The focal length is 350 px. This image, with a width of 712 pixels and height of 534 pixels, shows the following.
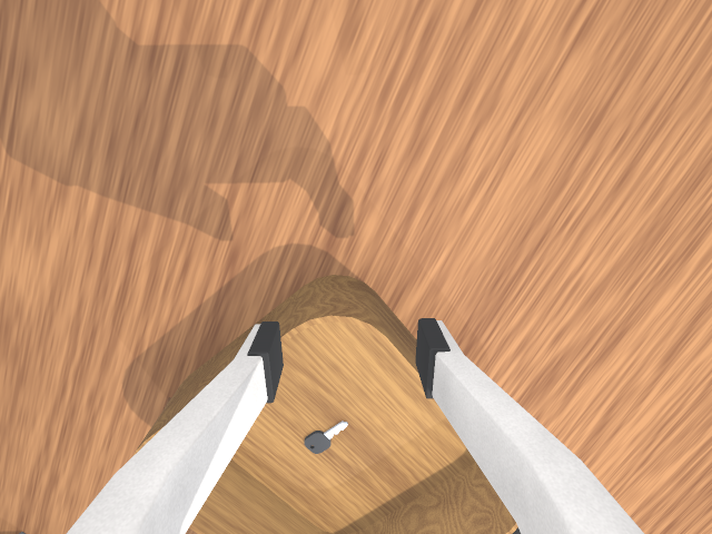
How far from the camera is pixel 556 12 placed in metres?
0.211

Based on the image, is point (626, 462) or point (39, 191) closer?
point (39, 191)

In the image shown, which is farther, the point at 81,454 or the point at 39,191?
the point at 81,454

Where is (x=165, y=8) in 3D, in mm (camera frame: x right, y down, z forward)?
(-112, -152, 203)

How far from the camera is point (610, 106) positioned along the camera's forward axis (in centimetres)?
23.0

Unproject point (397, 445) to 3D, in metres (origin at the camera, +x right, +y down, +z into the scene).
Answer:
(0.038, 0.163, 0.315)

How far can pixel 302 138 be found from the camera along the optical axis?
0.229 metres

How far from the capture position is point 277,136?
228 millimetres

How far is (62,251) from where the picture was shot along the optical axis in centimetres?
24.8

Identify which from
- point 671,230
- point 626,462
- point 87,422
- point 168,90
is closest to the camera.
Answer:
point 168,90

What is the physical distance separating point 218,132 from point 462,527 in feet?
1.180

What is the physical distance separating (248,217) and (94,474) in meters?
0.288

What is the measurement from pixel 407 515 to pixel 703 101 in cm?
40.5

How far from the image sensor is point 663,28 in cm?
21.6

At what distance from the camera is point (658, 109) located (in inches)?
9.13

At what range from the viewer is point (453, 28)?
0.695ft

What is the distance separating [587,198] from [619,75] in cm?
7.9
